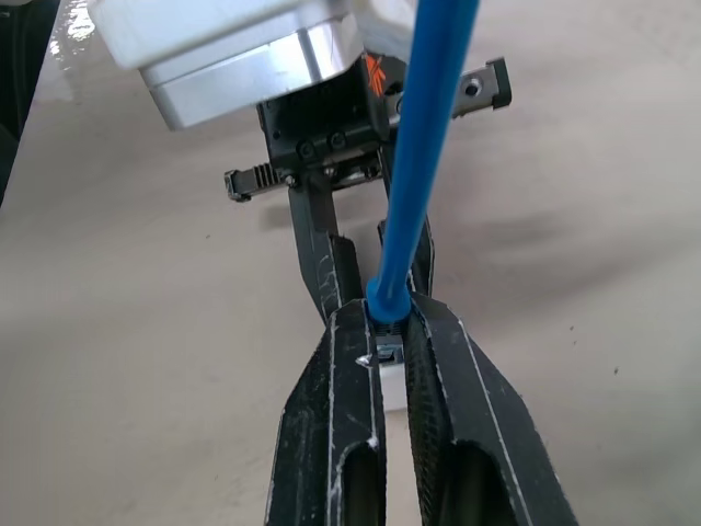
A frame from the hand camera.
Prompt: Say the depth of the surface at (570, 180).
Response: 18.3 cm

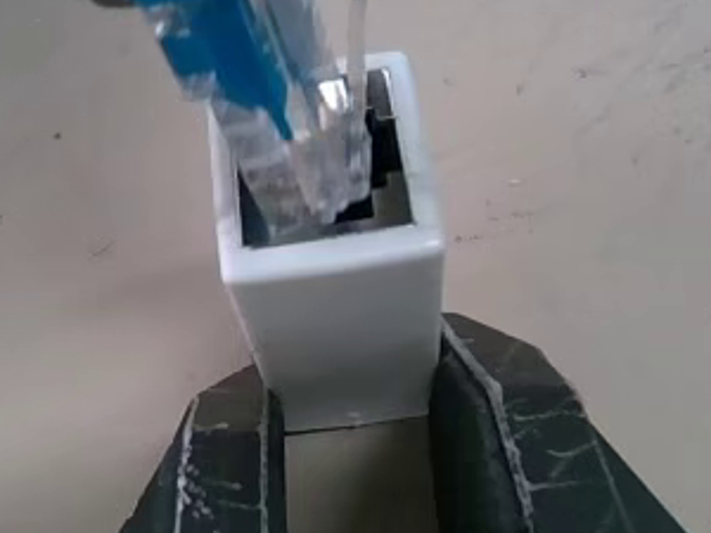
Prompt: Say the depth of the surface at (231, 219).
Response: 7.8 cm

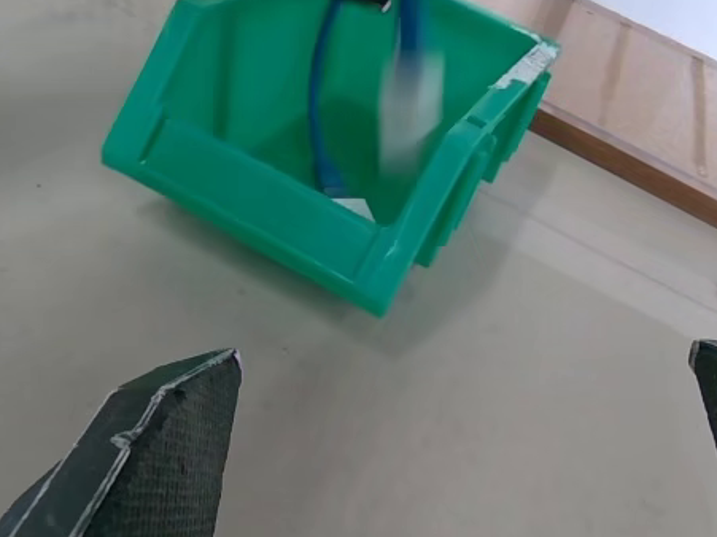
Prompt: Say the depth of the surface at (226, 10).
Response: 22.3 cm

